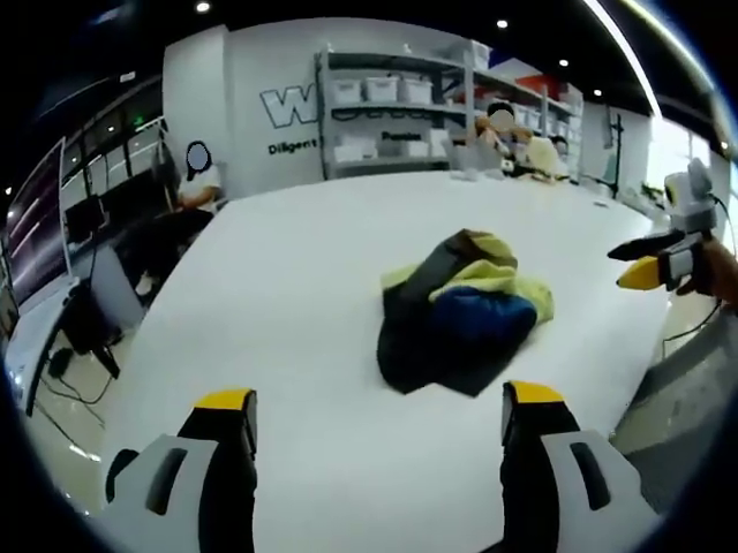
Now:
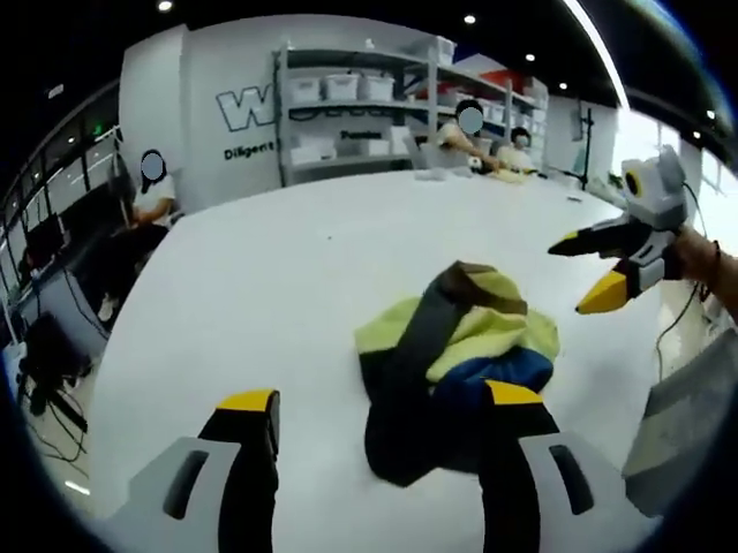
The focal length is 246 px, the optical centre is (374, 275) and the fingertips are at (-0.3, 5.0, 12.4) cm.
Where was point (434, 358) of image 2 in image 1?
[436, 287]
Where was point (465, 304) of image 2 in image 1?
[467, 258]
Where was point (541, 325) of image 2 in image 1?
[535, 287]
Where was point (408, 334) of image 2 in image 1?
[417, 273]
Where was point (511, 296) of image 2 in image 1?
[505, 255]
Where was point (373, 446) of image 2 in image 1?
[384, 353]
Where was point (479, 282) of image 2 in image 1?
[479, 244]
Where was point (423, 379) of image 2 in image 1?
[427, 300]
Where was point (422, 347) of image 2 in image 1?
[427, 279]
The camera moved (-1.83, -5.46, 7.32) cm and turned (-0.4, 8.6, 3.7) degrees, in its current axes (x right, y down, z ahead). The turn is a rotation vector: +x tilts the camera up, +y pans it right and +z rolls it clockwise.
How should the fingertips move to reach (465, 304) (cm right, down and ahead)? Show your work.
Same point in image 1: (467, 258)
Lens distortion: small
With the camera's turn undone = (467, 258) rotated by (0.4, -8.6, -3.7) degrees = (426, 252)
Parallax in y = 252 - 304 = -52 px
Pixels from centre = 252 - 275 = -23 px
Depth = (focal length * move down - pixels from centre * move ahead) / parallax = (246 * (-5.46) - (-23) * 7.32) / (-52) = (-1343.16 - (-168.36)) / (-52) = -1174.8 / (-52) = 22.6 cm
Right of the camera: about 8.8 cm
Down from the camera: about 2.8 cm
Offset = (right, down, depth) - fingertips = (8.8, 2.8, 22.6) - (-0.3, 5.0, 12.4) = (9.1, -2.2, 10.2) cm
Would the fingertips close on that exact spot? no
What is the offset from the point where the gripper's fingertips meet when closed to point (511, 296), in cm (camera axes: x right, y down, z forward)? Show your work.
Same point in image 1: (505, 255)
Lens distortion: significant, but it mostly cancels in the depth
With the camera's turn undone = (505, 255) rotated by (0.4, -8.6, -3.7) degrees = (459, 248)
Parallax in x = 459 - 511 = -52 px
Pixels from centre = 459 - 374 = 85 px
Depth = (focal length * move right - pixels from centre * move ahead) / parallax = (246 * (-1.83) - 85 * 7.32) / (-52) = (-450.18 - 622.2) / (-52) = -1072.38 / (-52) = 20.6 cm
Right of the camera: about 13.0 cm
Down from the camera: about 2.0 cm
Offset = (right, down, depth) - fingertips = (13.0, 2.0, 20.6) - (-0.3, 5.0, 12.4) = (13.3, -3.0, 8.2) cm
Would the fingertips close on that exact spot? no
